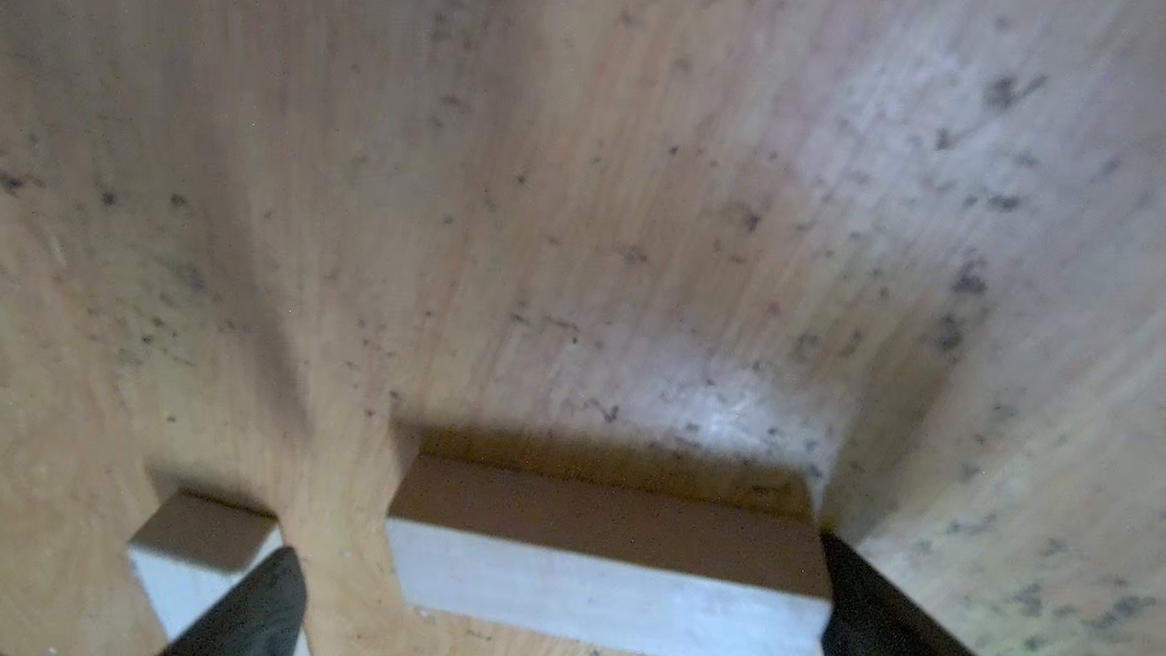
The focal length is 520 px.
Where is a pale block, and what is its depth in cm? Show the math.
Pixel: (684, 581)
Edge pixels: (388, 517), (829, 610)
Apparent size = sqrt((829 - 388)**2 + (610 - 517)**2) = 451 px
Real size ~ 7.1 cm
Depth = focal length * real size / apparent size = 520 * 7.1 / 451 = 8.2 cm
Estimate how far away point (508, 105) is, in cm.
6.7
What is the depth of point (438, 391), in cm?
9.2
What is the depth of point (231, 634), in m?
0.075
